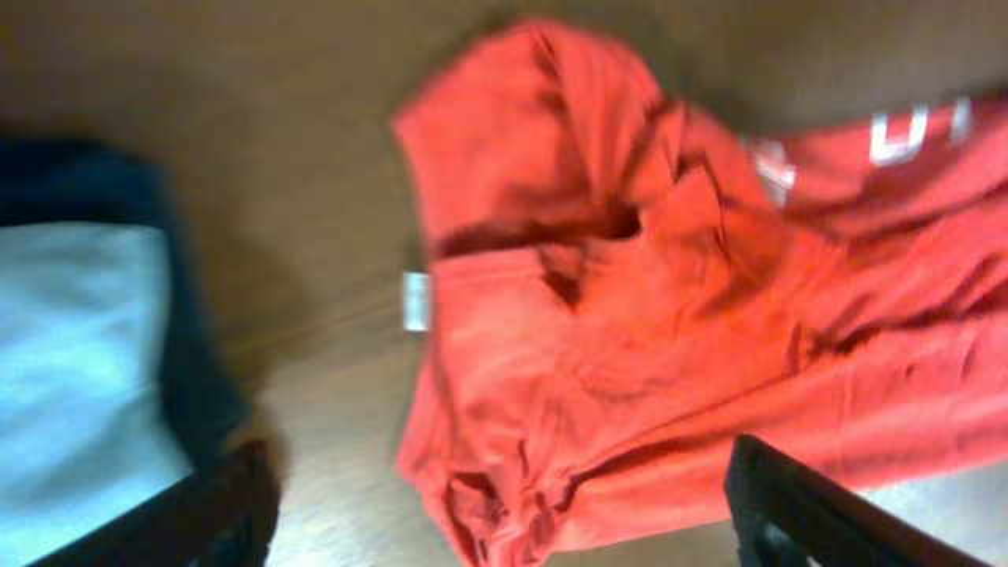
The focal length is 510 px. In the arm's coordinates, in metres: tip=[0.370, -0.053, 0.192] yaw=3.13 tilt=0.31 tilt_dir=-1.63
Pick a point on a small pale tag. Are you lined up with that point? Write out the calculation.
Small pale tag: at (415, 281)
Where the gripper would land: (500, 297)
Offset right in the image ≈ -0.048 m
Offset up in the image ≈ 0.006 m
Image right, in the arm's axes = (cos(yaw), sin(yaw)) = (cos(3.13), sin(3.13)) = (-1.000, 0.012)
Image up, in the arm's axes = (-sin(yaw), cos(yaw)) = (-0.012, -1.000)
Move = offset right × image right + offset up × image up = -0.048 × (-1.000, 0.012) + 0.006 × (-0.012, -1.000) = (0.048, -0.007) m
Goal = tip + move = (0.370, -0.053) + (0.048, -0.007) = (0.418, -0.060) m
Distance to move = √(0.048² + (-0.007)²) = 0.049 m
Lined up (within 0.02 m)? 0.049 ≥ 0.02, so no
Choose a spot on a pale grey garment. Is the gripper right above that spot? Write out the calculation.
Pale grey garment: at (92, 455)
Where the gripper would land: (500, 297)
Offset right in the image ≈ -0.170 m
Offset up in the image ≈ -0.056 m
Image right, in the arm's axes = (cos(yaw), sin(yaw)) = (cos(3.13), sin(3.13)) = (-1.000, 0.012)
Image up, in the arm's axes = (-sin(yaw), cos(yaw)) = (-0.012, -1.000)
Move = offset right × image right + offset up × image up = -0.170 × (-1.000, 0.012) + (-0.056) × (-0.012, -1.000) = (0.171, 0.054) m
Goal = tip + move = (0.370, -0.053) + (0.171, 0.054) = (0.541, 0.001) m
Distance to move = √(0.171² + 0.054²) = 0.179 m
Lined up (within 0.02 m)? 0.179 ≥ 0.02, so no
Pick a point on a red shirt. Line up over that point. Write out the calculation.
Red shirt: at (709, 285)
Where the gripper would land: (500, 297)
Offset right in the image ≈ 0.112 m
Offset up in the image ≈ 0.008 m
Image right, in the arm's axes = (cos(yaw), sin(yaw)) = (cos(3.13), sin(3.13)) = (-1.000, 0.012)
Image up, in the arm's axes = (-sin(yaw), cos(yaw)) = (-0.012, -1.000)
Move = offset right × image right + offset up × image up = 0.112 × (-1.000, 0.012) + 0.008 × (-0.012, -1.000) = (-0.112, -0.007) m
Goal = tip + move = (0.370, -0.053) + (-0.112, -0.007) = (0.258, -0.060) m
Distance to move = √((-0.112)² + (-0.007)²) = 0.112 m
Lined up to begin with (within 0.02 m)? 0.112 ≥ 0.02, so no
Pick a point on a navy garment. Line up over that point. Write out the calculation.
Navy garment: at (71, 180)
Where the gripper would land: (500, 297)
Offset right in the image ≈ -0.199 m
Offset up in the image ≈ 0.060 m
Image right, in the arm's axes = (cos(yaw), sin(yaw)) = (cos(3.13), sin(3.13)) = (-1.000, 0.012)
Image up, in the arm's axes = (-sin(yaw), cos(yaw)) = (-0.012, -1.000)
Move = offset right × image right + offset up × image up = -0.199 × (-1.000, 0.012) + 0.060 × (-0.012, -1.000) = (0.198, -0.062) m
Goal = tip + move = (0.370, -0.053) + (0.198, -0.062) = (0.568, -0.115) m
Distance to move = √(0.198² + (-0.062)²) = 0.207 m
Lined up to begin with (within 0.02 m)? 0.207 ≥ 0.02, so no
